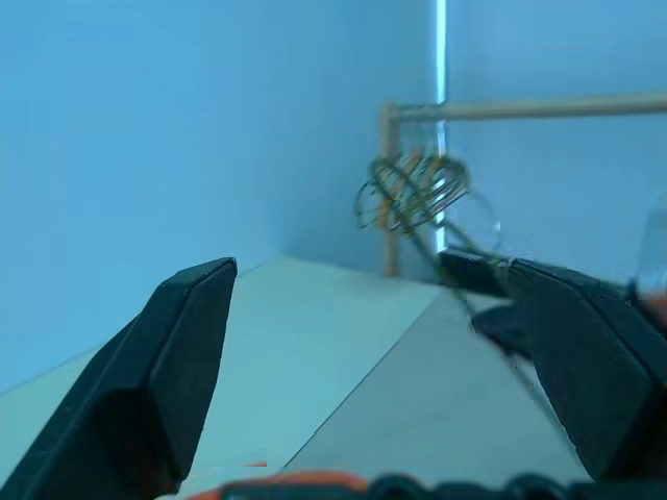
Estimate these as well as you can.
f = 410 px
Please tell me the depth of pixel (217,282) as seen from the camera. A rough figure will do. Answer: 9 centimeters
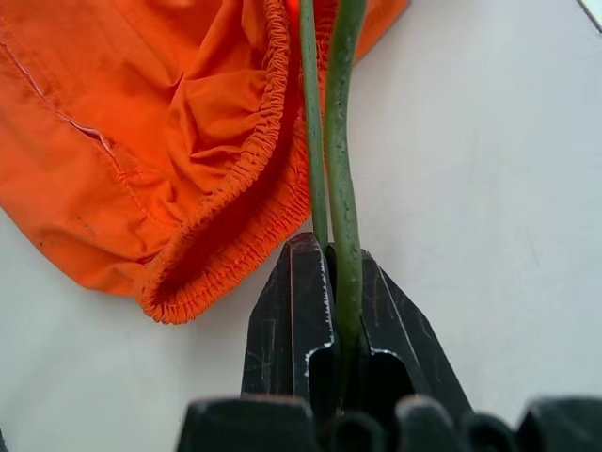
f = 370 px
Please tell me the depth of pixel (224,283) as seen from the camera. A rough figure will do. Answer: 11 centimeters
